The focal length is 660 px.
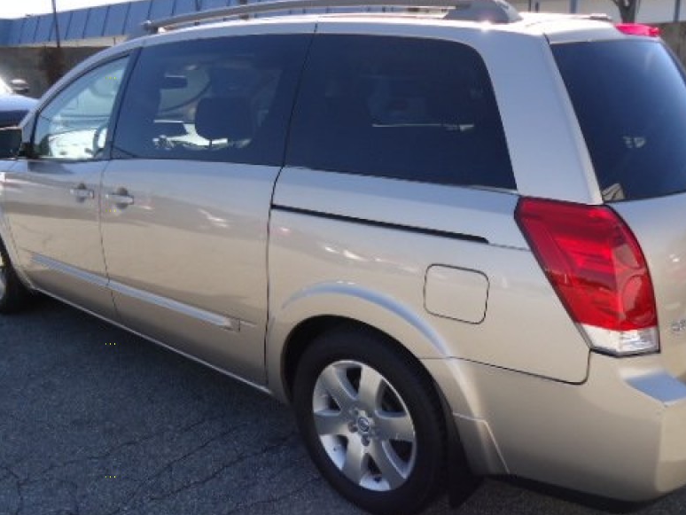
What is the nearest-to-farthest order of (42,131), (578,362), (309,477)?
(578,362)
(309,477)
(42,131)

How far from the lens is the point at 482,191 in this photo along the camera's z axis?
2.02m

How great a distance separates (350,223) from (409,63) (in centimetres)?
61

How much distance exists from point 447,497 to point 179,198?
1.66 m

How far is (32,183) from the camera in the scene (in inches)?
156

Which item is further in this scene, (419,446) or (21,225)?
(21,225)

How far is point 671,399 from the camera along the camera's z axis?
71.3 inches

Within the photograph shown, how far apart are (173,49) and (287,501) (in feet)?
7.07

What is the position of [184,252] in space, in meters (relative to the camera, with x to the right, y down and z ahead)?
(-0.69, -0.02, 2.94)

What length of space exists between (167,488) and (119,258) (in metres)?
1.18

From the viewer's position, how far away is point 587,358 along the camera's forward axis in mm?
1847

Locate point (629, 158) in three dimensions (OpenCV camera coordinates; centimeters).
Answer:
(88, -31, 199)

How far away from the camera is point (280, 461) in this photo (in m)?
2.91

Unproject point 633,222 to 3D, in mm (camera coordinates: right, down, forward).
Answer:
(830, -99, 1850)

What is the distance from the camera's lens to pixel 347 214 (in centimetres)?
231

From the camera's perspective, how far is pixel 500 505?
2539 mm

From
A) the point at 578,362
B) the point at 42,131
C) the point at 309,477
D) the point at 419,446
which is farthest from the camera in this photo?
the point at 42,131

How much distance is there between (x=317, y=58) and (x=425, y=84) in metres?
0.55

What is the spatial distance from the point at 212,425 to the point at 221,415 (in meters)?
0.10

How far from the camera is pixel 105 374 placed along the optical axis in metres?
3.76

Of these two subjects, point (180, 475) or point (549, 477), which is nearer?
point (549, 477)

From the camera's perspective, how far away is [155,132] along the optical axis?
128 inches

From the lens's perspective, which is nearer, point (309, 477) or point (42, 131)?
point (309, 477)
